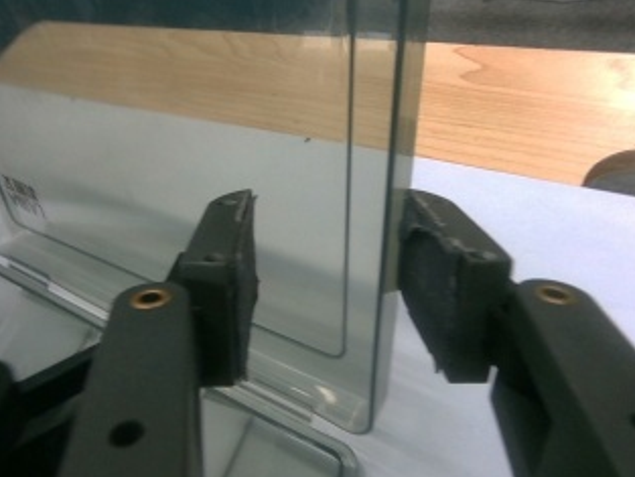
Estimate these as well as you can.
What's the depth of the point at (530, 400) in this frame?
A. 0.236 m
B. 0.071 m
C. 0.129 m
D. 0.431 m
B
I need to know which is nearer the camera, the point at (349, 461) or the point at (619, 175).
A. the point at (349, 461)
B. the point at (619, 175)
A
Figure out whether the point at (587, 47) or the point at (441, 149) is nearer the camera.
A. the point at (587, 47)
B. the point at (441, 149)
B
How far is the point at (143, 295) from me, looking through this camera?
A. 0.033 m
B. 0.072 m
B
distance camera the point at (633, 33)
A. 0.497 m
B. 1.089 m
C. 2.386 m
B
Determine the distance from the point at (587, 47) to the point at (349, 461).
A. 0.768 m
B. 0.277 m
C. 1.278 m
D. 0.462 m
C
